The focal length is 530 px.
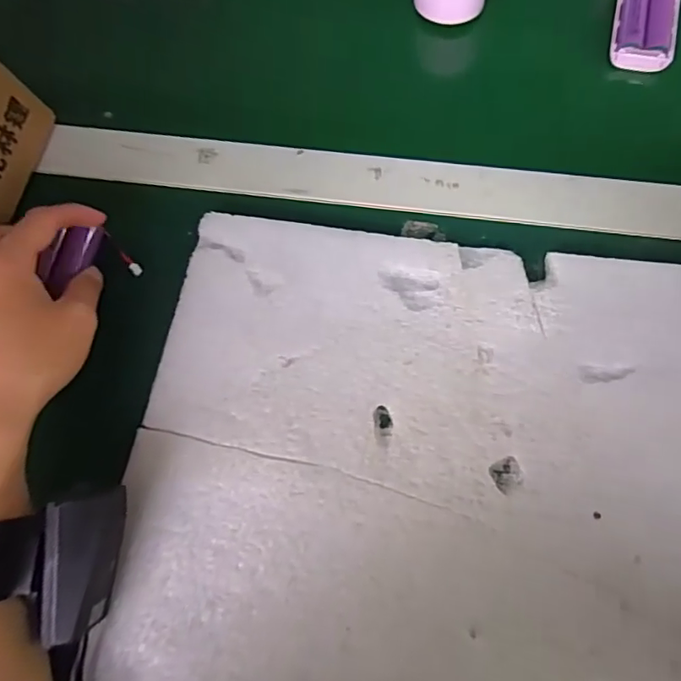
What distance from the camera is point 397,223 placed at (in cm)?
35.1

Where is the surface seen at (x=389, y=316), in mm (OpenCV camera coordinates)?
(31, -16, 326)

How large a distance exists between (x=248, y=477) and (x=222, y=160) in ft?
0.728

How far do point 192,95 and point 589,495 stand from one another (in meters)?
0.409

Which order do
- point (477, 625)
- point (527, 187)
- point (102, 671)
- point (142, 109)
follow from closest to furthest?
point (477, 625), point (102, 671), point (527, 187), point (142, 109)

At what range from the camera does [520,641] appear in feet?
0.895

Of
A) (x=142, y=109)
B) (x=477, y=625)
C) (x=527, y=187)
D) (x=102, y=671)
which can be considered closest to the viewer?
(x=477, y=625)

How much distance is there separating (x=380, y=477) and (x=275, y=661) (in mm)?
102

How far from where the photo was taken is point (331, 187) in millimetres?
362

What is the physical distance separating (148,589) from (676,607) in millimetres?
274

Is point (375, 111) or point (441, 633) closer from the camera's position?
point (441, 633)

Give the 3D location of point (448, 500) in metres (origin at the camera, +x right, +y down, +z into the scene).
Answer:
(0.060, 0.087, 0.295)

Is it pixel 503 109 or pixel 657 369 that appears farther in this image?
pixel 503 109

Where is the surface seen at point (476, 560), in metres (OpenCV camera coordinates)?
(0.074, 0.116, 0.286)

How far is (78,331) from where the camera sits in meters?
0.312

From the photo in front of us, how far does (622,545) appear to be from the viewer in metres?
0.276

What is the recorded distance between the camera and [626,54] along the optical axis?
351 mm

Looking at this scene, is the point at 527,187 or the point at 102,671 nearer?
the point at 102,671

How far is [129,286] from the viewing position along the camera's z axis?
36.6cm

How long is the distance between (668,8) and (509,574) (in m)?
0.402

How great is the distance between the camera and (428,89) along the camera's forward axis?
1.441 feet

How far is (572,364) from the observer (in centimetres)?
30.3

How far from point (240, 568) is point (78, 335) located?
15.5 cm
